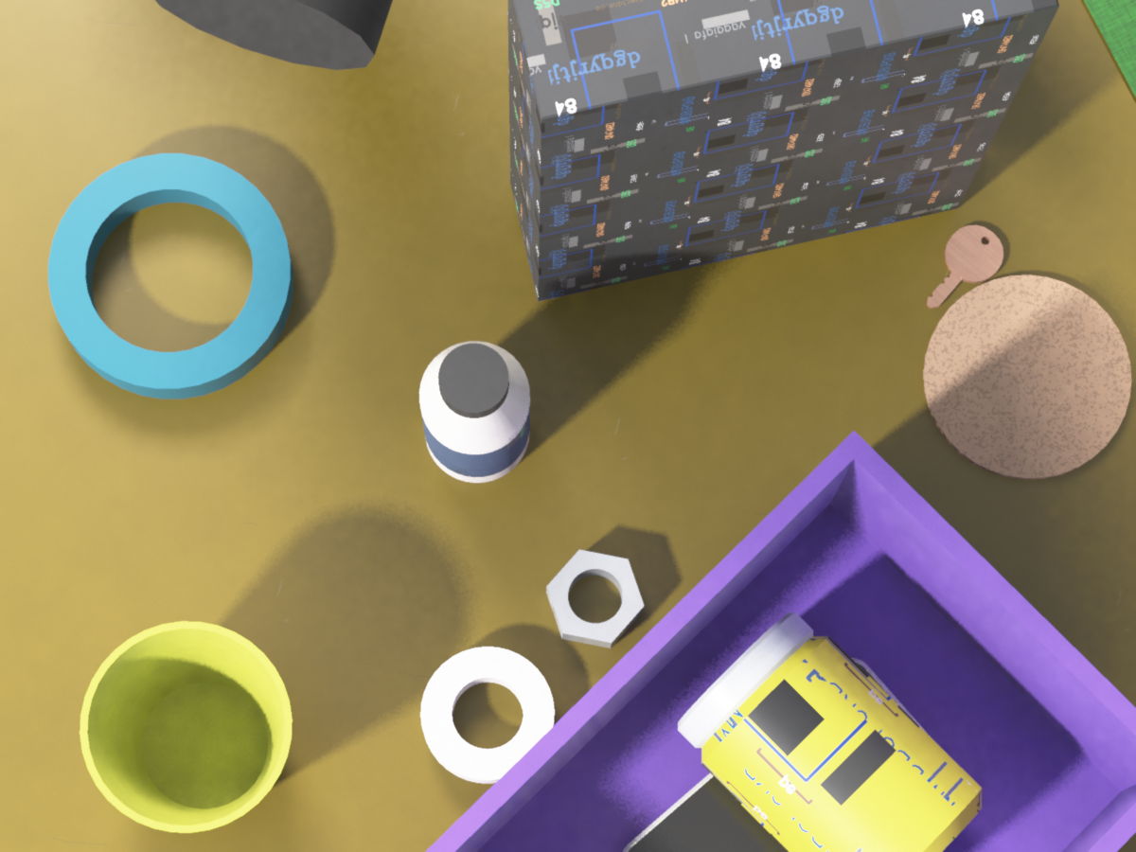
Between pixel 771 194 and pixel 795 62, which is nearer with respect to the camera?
pixel 795 62

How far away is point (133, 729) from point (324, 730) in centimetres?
8.5

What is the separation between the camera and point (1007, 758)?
1.540m

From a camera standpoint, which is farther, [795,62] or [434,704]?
[434,704]

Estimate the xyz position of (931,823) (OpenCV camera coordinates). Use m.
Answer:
(0.154, 0.169, 1.456)

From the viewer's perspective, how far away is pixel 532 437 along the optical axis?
5.143 feet

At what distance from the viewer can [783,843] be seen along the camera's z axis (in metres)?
1.488

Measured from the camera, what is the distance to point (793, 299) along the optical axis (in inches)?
62.25

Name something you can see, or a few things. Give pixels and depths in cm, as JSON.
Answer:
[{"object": "box", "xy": [746, 123], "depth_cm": 135.2}, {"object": "coaster", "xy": [1027, 377], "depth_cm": 157.2}]

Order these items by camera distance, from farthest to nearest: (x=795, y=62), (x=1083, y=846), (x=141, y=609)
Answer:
(x=141, y=609), (x=1083, y=846), (x=795, y=62)

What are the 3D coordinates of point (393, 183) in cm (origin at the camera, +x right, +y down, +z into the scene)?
(-8.1, -11.2, 158.9)

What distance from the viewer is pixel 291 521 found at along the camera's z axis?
155.9 centimetres

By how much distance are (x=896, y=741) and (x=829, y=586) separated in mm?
107

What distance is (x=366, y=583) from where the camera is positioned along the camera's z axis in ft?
5.099

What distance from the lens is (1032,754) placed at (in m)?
1.541

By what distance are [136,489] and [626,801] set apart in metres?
0.263

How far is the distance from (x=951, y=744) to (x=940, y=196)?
248 millimetres

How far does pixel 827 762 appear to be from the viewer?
1.460 meters
